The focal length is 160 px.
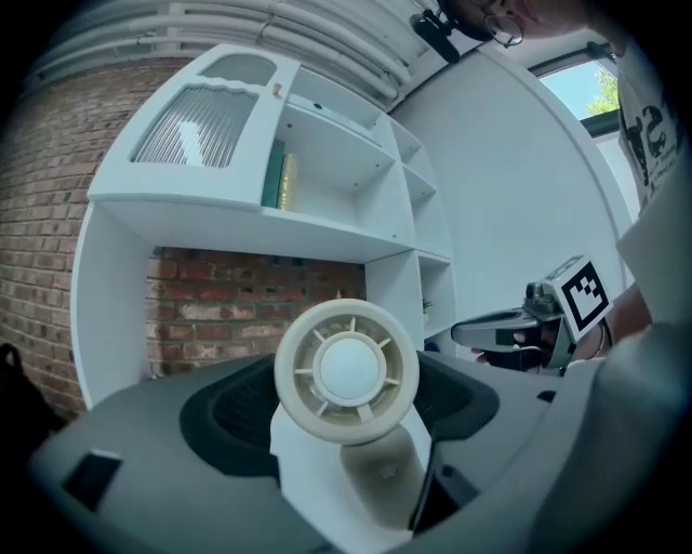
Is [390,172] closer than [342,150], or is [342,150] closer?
[342,150]

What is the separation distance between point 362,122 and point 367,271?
0.690 m

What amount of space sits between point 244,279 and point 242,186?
361 millimetres

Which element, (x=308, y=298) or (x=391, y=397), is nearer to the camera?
(x=391, y=397)

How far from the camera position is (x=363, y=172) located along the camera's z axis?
1.878 ft

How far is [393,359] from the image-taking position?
0.069 meters

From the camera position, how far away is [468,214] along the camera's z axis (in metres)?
0.743

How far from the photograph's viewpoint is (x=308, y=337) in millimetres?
67

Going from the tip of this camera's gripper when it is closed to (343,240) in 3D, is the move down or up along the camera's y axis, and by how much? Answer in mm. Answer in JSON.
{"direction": "up", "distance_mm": 138}

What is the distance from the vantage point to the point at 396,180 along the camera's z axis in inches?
20.12

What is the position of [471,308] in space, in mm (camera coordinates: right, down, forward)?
(651, 175, 718)

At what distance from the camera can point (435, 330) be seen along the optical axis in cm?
48.3

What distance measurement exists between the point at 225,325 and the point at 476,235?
1.156 m

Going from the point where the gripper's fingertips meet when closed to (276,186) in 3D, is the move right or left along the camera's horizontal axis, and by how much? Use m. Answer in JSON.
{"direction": "left", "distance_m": 0.169}

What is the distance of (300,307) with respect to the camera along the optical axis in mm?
582

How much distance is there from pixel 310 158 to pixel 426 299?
0.742 meters

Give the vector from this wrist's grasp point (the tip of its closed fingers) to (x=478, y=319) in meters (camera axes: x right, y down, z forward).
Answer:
(0.164, 0.005, 0.066)

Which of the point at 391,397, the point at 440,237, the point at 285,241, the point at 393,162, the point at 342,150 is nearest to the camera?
the point at 391,397

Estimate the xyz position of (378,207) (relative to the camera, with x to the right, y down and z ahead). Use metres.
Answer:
(0.124, -0.256, 0.582)

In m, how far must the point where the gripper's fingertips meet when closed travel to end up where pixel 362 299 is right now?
0.652

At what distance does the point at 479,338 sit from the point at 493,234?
2.657ft

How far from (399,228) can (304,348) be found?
19.96 inches

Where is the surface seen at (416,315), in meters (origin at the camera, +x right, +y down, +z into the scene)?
(0.208, 0.118, 0.453)

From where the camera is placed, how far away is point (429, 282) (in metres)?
0.697

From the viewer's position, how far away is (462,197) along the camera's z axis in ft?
2.506

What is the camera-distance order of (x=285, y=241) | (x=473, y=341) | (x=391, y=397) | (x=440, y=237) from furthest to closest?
(x=440, y=237) > (x=285, y=241) > (x=473, y=341) > (x=391, y=397)
